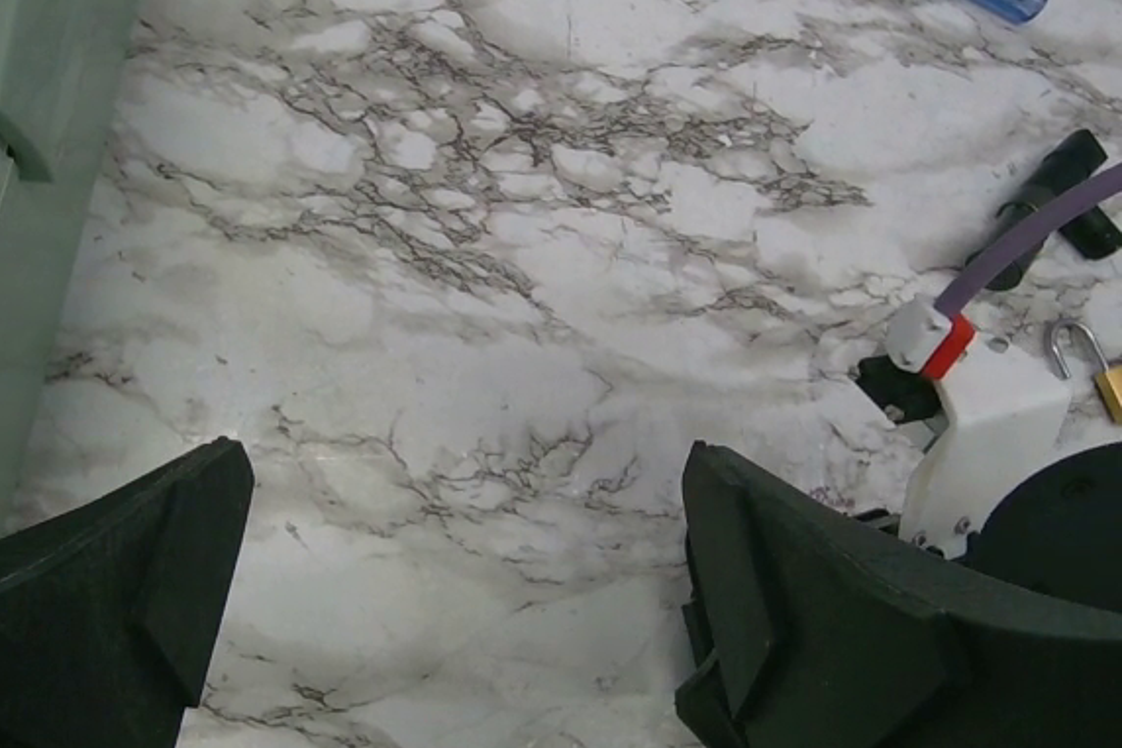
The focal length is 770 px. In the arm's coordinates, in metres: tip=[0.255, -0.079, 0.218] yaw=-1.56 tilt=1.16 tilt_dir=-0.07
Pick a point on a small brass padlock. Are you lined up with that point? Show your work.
Small brass padlock: pixel (1058, 326)
Spot straight below the gripper: (399, 532)
Offset right in the picture ≈ 0.366 m
Offset up in the picture ≈ 0.117 m
Picture right, in the arm's axes = (cos(yaw), sin(yaw)) = (cos(-1.56), sin(-1.56)) = (0.011, -1.000)
Picture up, in the arm's axes = (-sin(yaw), cos(yaw)) = (1.000, 0.011)
Move = offset right × picture right + offset up × picture up = 0.366 × (0.011, -1.000) + 0.117 × (1.000, 0.011) = (0.121, -0.365) m
Goal = tip + move = (0.255, -0.079) + (0.121, -0.365) = (0.376, -0.444) m
Distance to move = √(0.121² + (-0.365)²) = 0.385 m
Lined up (within 0.02 m)? 0.385 ≥ 0.02, so no
